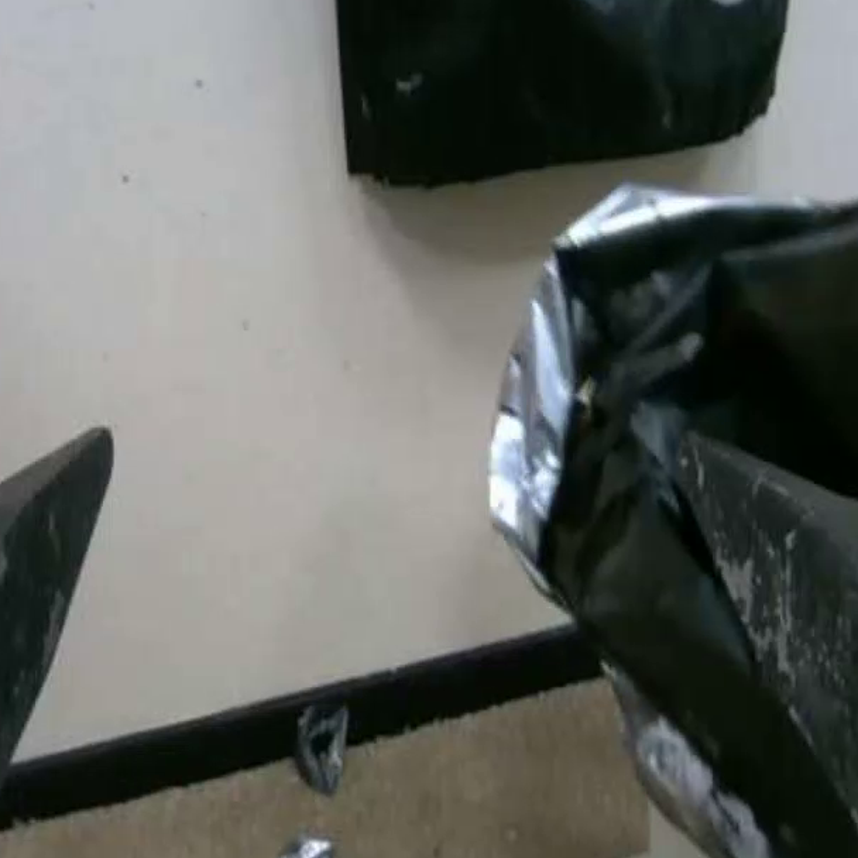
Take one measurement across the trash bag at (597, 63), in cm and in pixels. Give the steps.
True span ≈ 30.1 cm
Opposite edges: (340, 63), (776, 63)
Span in pixels = 776 − 340 = 436 px
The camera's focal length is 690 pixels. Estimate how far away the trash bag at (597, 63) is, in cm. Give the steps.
Distance = focal length × true span / span in pixels = 690 × 30.1 / 436 = 47.6 cm
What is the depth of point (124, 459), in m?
0.553
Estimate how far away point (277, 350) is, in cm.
54.2
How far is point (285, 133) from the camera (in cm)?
48.7
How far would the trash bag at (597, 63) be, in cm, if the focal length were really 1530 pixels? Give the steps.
Distance = focal length × true span / span in pixels = 1530 × 30.1 / 436 = 105.6 cm
